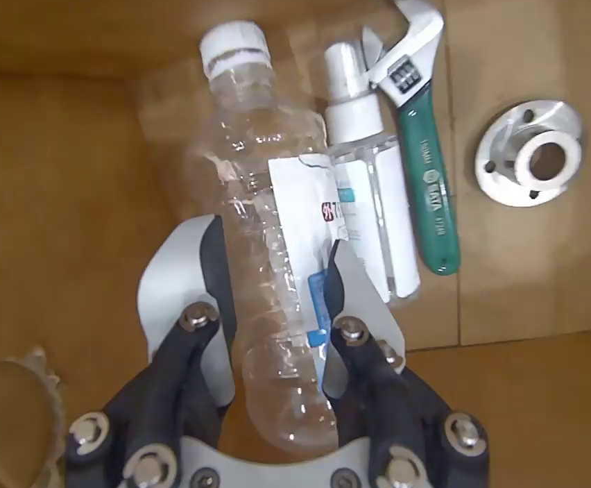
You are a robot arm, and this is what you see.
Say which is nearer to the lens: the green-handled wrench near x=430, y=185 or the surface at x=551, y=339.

the green-handled wrench near x=430, y=185

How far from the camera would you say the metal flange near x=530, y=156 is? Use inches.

6.4 inches

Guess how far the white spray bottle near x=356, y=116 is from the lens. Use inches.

6.3 inches

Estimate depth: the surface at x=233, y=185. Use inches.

5.3 inches

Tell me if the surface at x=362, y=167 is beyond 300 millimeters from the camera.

no

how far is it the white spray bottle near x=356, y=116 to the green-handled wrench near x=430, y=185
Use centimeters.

6.0 centimeters

